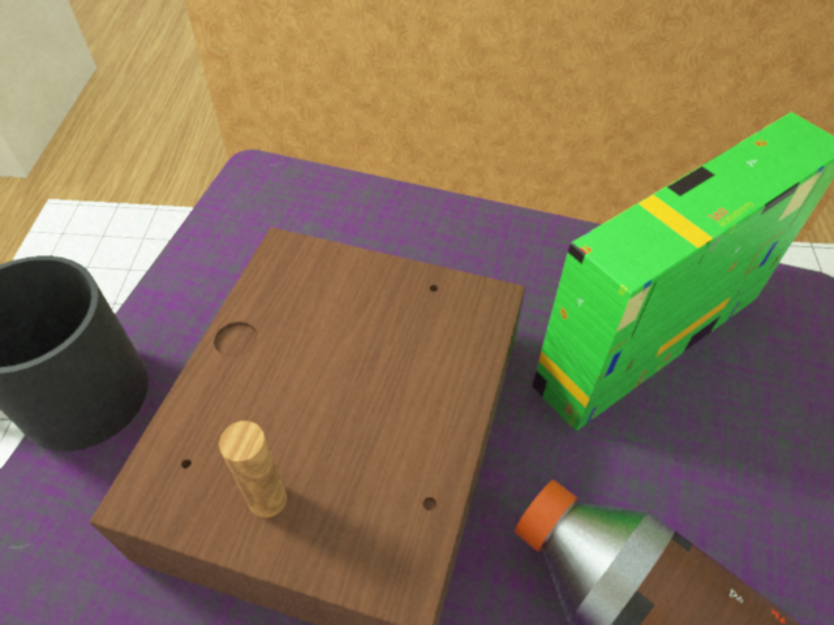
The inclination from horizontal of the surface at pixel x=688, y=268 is 90°.
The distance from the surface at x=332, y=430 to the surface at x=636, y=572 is 14 centimetres.
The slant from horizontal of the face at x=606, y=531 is 33°.
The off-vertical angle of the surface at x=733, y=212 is 90°.
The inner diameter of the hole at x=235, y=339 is 2 centimetres.
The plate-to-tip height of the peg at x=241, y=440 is 5 centimetres.
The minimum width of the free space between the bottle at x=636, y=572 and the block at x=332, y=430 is 2 centimetres.
